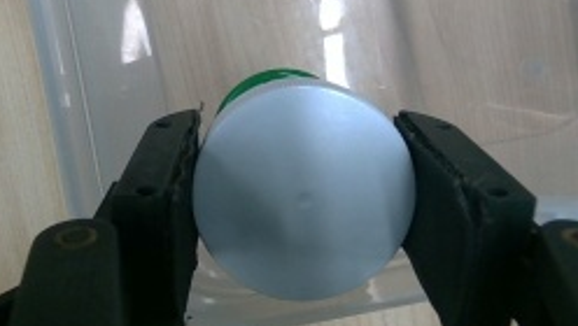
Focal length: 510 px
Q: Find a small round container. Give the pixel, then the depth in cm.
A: [304, 189], 8.8 cm
